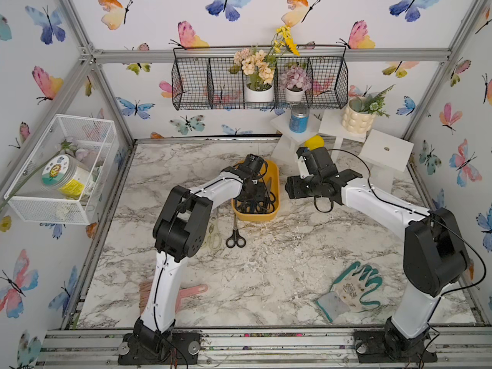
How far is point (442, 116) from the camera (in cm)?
103.4
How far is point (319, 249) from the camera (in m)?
0.935
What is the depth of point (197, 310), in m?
0.818
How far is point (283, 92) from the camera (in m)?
0.925
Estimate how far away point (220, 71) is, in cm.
98.2
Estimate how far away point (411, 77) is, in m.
1.034
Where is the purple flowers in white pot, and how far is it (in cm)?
(295, 80), 89.6 cm
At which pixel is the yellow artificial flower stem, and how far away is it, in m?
(284, 38), 0.833 m
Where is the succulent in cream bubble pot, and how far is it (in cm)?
(360, 113), 87.5 cm
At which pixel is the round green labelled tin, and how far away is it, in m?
(70, 176), 0.645 m
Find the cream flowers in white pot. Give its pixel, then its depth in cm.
(258, 68), 82.2 cm
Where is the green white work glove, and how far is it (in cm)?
(346, 293), 82.8 cm
